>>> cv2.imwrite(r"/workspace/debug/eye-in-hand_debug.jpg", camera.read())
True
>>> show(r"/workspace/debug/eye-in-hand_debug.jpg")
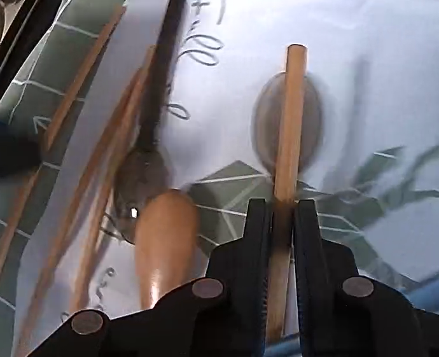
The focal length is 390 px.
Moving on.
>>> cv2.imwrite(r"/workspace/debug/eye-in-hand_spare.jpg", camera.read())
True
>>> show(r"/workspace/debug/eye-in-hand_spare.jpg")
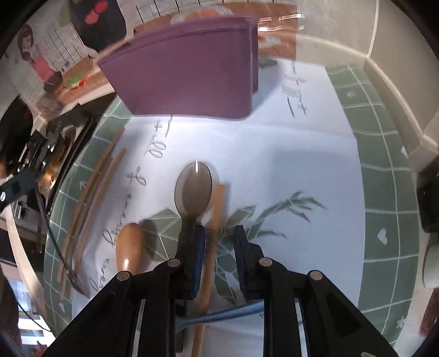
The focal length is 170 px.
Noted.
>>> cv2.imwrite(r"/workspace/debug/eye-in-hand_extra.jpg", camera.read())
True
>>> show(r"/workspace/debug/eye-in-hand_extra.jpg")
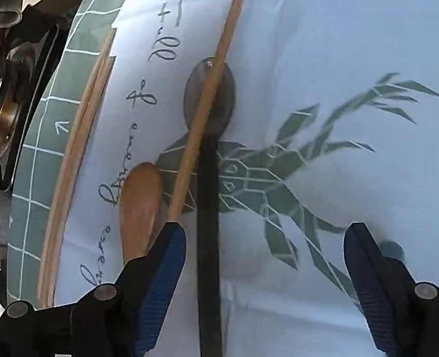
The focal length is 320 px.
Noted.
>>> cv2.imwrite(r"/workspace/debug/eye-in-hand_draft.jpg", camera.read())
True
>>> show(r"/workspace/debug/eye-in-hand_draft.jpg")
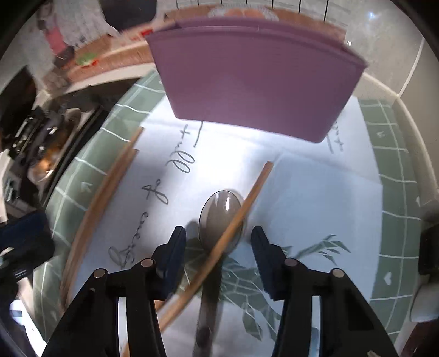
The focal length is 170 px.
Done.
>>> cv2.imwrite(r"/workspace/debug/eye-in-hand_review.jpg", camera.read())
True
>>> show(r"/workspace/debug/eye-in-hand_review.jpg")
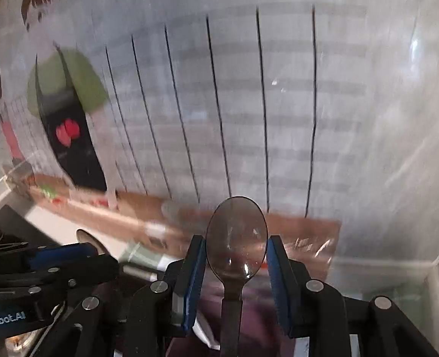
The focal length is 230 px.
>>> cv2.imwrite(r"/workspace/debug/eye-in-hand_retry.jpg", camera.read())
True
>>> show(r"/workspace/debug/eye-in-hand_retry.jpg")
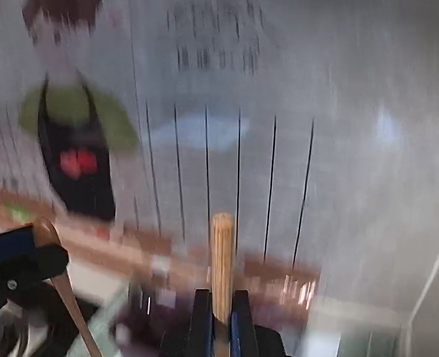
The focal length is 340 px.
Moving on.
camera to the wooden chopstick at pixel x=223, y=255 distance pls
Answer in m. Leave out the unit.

0.10

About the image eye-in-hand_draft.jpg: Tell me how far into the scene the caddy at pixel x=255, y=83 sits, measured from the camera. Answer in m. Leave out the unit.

0.11

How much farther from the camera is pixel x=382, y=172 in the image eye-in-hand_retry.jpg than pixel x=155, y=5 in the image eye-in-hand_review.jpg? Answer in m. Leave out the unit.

0.17

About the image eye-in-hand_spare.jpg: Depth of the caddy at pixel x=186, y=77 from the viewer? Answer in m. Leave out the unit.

0.14

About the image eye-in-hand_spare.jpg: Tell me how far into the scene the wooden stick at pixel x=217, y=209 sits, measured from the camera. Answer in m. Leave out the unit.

0.14

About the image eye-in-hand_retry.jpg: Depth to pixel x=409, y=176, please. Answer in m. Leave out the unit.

0.32

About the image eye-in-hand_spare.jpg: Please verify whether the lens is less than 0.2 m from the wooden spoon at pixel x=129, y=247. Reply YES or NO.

YES

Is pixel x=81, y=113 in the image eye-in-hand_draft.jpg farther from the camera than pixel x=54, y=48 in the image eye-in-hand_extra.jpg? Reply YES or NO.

NO

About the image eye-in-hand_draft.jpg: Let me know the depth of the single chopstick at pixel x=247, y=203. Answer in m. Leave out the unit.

0.13

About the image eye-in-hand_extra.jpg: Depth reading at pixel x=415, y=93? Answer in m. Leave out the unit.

0.13

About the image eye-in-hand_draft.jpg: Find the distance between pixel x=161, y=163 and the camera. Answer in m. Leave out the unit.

0.16

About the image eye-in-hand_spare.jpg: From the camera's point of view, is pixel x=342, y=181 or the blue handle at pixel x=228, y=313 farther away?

pixel x=342, y=181

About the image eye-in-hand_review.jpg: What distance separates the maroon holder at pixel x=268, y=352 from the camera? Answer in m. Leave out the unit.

0.13

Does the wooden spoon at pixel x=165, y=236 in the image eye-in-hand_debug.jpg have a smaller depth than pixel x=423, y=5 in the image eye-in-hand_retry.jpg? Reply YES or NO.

YES

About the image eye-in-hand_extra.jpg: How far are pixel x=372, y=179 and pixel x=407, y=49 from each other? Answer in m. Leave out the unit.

0.07

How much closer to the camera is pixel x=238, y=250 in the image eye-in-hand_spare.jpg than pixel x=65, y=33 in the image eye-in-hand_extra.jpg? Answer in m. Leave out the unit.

0.21

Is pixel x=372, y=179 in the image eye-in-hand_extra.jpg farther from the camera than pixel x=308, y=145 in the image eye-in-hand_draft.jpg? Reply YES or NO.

NO

